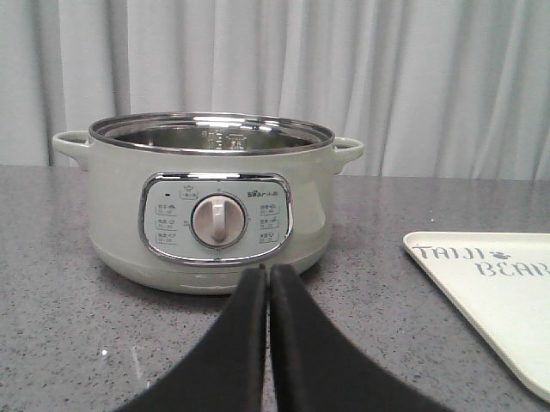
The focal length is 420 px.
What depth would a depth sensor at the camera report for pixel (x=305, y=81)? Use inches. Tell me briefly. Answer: About 30.2 in from the camera.
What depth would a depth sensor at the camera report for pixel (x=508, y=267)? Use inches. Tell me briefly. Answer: About 17.6 in from the camera.
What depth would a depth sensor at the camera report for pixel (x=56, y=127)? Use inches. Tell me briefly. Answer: About 30.7 in from the camera.
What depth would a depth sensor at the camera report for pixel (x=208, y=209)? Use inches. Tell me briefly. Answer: About 12.3 in from the camera.
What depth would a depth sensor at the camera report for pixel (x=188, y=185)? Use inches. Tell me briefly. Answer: About 12.4 in from the camera.
